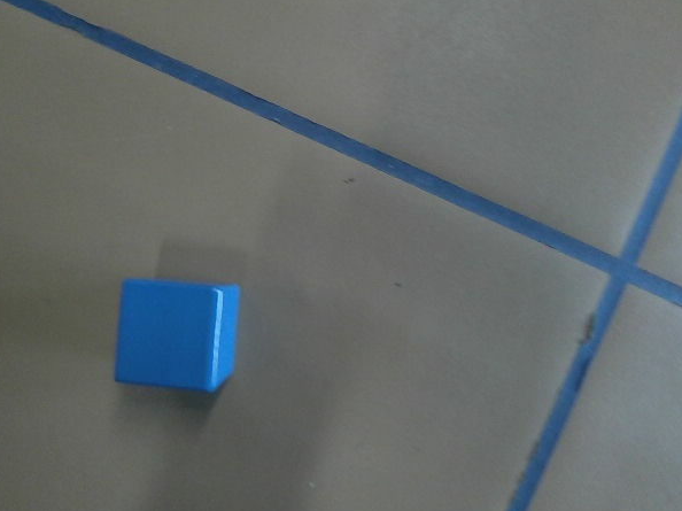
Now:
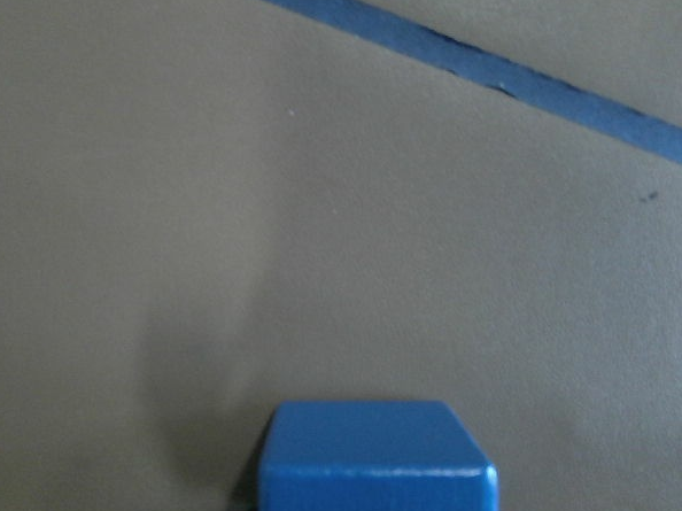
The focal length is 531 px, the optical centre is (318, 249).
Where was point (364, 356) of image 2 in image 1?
[199, 255]
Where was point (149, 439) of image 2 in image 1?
[87, 292]
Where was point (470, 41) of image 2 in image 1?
[262, 97]
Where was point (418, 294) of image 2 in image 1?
[229, 225]
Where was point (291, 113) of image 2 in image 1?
[169, 129]
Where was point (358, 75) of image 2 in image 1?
[205, 112]
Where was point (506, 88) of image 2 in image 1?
[279, 122]
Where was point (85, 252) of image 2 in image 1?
[62, 195]
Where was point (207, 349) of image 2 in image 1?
[119, 247]
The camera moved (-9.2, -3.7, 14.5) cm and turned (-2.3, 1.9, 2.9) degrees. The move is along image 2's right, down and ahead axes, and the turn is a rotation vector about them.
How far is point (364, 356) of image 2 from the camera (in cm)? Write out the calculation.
Match in image 1: (199, 255)
Lens distortion: small
Corrected for the turn = (199, 255) rotated by (2.3, -1.9, -2.9) degrees = (180, 240)
Shift in x = 180 − 364 = -184 px
Pixels from centre = 180 − 318 = -138 px
Depth = (focal length × move right − pixels from centre × move ahead) ÷ shift = (531 × (-9.2) − (-138) × 14.5) ÷ (-184) = (-4885.2 − (-2001)) ÷ (-184) = -2884.2 ÷ (-184) = 15.7 cm
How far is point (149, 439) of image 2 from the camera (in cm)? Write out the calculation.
Match in image 1: (87, 292)
Lens distortion: small
Corrected for the turn = (87, 292) rotated by (2.3, -1.9, -2.9) degrees = (68, 283)
Shift in y = 283 − 439 = -156 px
Pixels from centre = 283 − 249 = 34 px
Depth = (focal length × move down − pixels from centre × move ahead) ÷ shift = (531 × (-3.7) − 34 × 14.5) ÷ (-156) = (-1964.7 − 493) ÷ (-156) = -2457.7 ÷ (-156) = 15.8 cm
